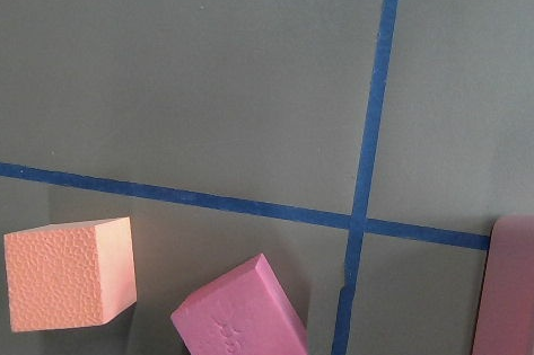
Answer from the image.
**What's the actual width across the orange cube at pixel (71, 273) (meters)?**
0.082

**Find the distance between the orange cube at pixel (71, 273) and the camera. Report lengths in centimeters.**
31.7

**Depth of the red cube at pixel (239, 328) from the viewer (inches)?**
12.1

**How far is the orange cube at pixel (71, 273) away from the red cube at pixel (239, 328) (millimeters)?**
107

